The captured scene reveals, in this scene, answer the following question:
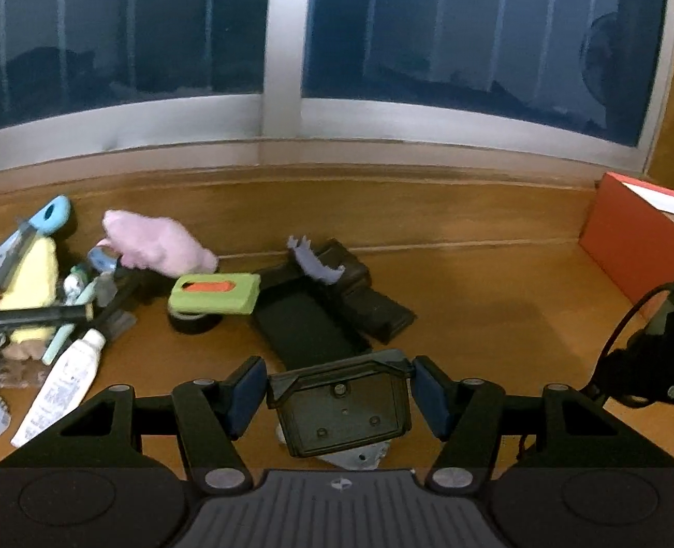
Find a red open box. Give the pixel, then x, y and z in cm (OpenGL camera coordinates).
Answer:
(663, 232), at (38.3, 4.7, -33.2)

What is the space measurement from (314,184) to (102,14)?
33.9 centimetres

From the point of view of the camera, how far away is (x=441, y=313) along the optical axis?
34.7 centimetres

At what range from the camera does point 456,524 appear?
4.5cm

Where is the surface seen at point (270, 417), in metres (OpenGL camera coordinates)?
(-0.045, -0.096, -0.245)

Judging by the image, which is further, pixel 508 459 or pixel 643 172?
pixel 643 172

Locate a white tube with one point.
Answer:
[63, 383]

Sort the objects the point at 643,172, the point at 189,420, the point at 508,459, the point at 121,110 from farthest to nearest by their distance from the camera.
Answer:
the point at 643,172 > the point at 121,110 > the point at 508,459 > the point at 189,420

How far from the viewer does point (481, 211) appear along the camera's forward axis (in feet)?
1.390

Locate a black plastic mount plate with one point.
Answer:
[340,409]

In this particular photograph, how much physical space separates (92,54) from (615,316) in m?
0.688

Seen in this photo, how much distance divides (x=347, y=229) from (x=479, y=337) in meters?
0.171

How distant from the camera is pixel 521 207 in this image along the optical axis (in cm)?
43.6

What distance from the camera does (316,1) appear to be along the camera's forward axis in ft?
1.157

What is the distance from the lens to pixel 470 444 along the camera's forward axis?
2.80 inches

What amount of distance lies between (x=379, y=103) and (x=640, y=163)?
1.912ft

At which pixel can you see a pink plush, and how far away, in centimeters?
(154, 243), 28.8 centimeters

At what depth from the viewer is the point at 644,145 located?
0.557m

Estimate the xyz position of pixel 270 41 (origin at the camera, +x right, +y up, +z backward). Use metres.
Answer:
(-0.072, 0.249, -0.359)

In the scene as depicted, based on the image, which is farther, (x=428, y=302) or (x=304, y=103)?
(x=304, y=103)

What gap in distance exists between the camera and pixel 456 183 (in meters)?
0.396
